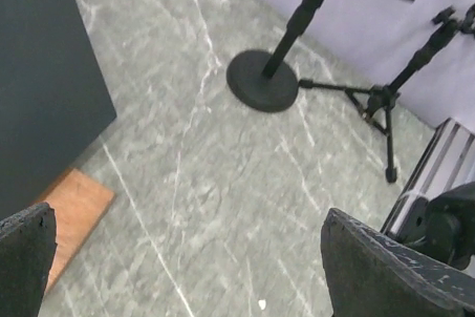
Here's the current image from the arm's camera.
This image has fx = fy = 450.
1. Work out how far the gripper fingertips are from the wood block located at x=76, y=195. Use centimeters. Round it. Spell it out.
thirty-seven centimetres
